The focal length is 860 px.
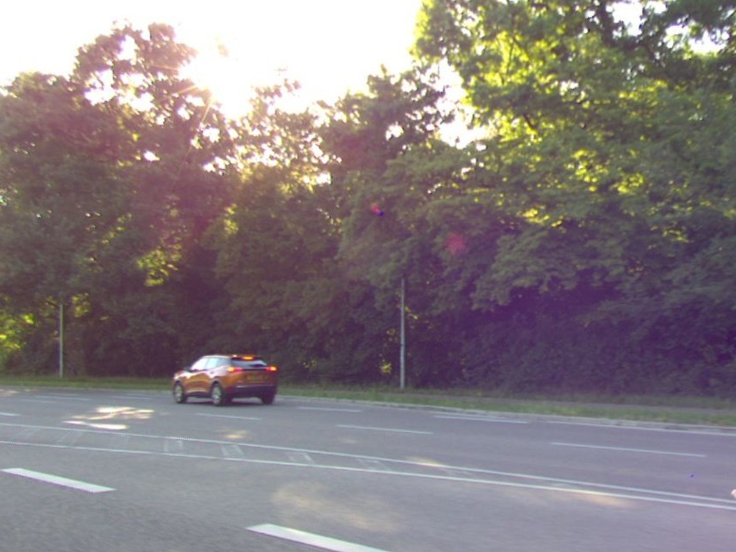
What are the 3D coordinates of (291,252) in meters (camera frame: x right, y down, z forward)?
(-3.19, -0.95, 39.19)

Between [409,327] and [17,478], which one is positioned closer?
[17,478]

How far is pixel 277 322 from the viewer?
133ft

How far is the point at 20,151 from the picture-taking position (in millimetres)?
48777

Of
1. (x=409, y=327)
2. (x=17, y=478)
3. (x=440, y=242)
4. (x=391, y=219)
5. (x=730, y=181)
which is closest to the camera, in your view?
(x=17, y=478)

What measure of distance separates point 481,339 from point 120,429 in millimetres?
14634

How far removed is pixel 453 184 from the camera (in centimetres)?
2961

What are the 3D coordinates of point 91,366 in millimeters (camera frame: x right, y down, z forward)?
(-17653, 5851, 60437)

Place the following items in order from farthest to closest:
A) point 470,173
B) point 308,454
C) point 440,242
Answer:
point 470,173 > point 440,242 > point 308,454

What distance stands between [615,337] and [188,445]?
45.5ft

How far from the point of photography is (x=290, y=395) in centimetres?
2521

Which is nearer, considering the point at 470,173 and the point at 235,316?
the point at 470,173

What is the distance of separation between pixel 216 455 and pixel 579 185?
50.5 feet

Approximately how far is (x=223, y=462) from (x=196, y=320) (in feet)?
116

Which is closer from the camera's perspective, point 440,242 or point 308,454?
point 308,454

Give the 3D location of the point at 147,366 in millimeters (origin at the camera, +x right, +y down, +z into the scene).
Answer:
(-13528, 5615, 57481)

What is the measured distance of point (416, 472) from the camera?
11068mm

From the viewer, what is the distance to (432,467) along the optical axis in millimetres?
11611

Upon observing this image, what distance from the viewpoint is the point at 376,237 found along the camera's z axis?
1319 inches

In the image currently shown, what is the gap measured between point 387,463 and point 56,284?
31.0m

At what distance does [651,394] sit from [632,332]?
1.99 metres

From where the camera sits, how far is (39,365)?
206 ft

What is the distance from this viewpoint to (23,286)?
1588 inches
